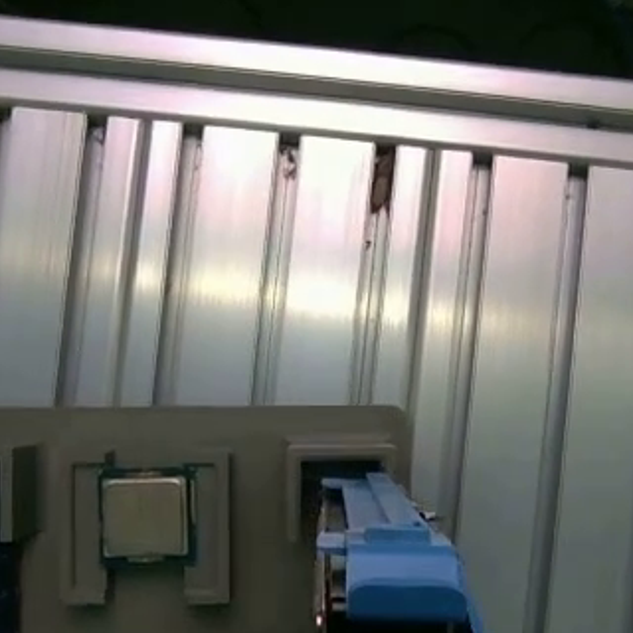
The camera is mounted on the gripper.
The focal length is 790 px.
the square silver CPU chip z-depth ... 29.9 centimetres
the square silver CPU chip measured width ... 3.3 centimetres
